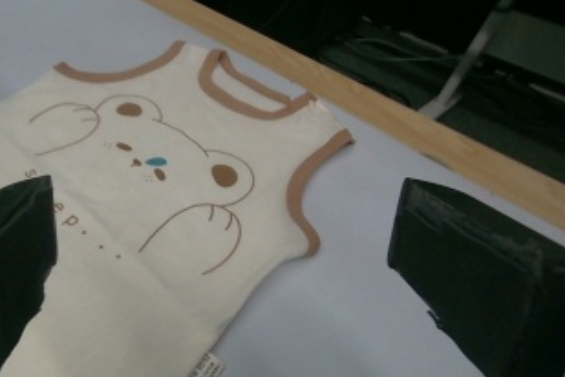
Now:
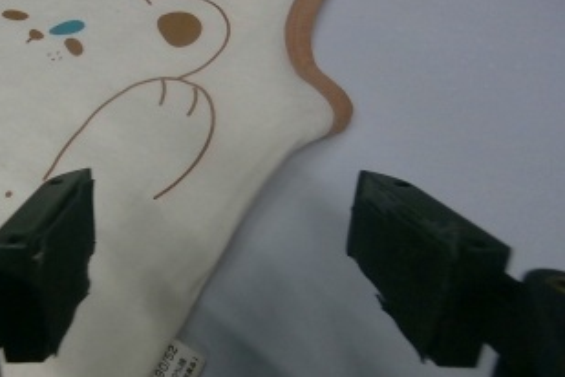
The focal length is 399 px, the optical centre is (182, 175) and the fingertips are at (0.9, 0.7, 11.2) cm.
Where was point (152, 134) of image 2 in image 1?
[204, 237]
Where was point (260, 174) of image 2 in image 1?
[263, 271]
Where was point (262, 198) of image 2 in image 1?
[263, 285]
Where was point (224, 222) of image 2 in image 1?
[241, 294]
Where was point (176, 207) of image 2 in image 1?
[214, 281]
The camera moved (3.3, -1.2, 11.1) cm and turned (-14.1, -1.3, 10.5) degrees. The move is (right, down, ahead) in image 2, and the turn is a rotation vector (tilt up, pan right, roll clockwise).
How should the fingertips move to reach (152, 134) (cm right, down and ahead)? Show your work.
In image 1: (204, 237)
Lens distortion: small
Without the rotation = (204, 237) rotated by (14.1, 1.3, -10.5) degrees = (215, 133)
Shift in x = 215 − 152 = 63 px
Pixels from centre = 215 − 182 = 33 px
Depth = (focal length × move right − pixels from centre × move ahead) / shift = (399 × 3.3 − 33 × 11.1) / 63 = (1316.7 − 366.3) / 63 = 950.4 / 63 = 15.1 cm
Right of the camera = (x − centre x) × depth / focal length = (152 − 182) × 15.1 / 399 = -1.1 cm
Down from the camera = (y − centre y) × depth / focal length = (134 − 175) × 15.1 / 399 = -1.6 cm
From the fingertips = (right, down, depth) − fingertips = (-1.1, -1.6, 15.1) − (0.9, 0.7, 11.2) = (-2.0, -2.3, 3.9) cm
Would the fingertips close on that exact spot? no
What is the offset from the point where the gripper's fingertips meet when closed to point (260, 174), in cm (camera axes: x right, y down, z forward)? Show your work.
In image 1: (263, 271)
Lens distortion: small
Without the rotation = (263, 271) rotated by (14.1, 1.3, -10.5) degrees = (277, 155)
Shift in y = 155 − 174 = -19 px
Pixels from centre = 155 − 175 = -20 px
Depth = (focal length × move down − pixels from centre × move ahead) / shift = (399 × (-1.2) − (-20) × 11.1) / (-19) = (-478.8 − (-222)) / (-19) = -256.8 / (-19) = 13.5 cm
Right of the camera = (x − centre x) × depth / focal length = (260 − 182) × 13.5 / 399 = 2.6 cm
Down from the camera = (y − centre y) × depth / focal length = (174 − 175) × 13.5 / 399 = 0.0 cm
From the fingertips = (right, down, depth) − fingertips = (2.6, 0.0, 13.5) − (0.9, 0.7, 11.2) = (1.7, -0.7, 2.3) cm
Would the fingertips close on that exact spot? no
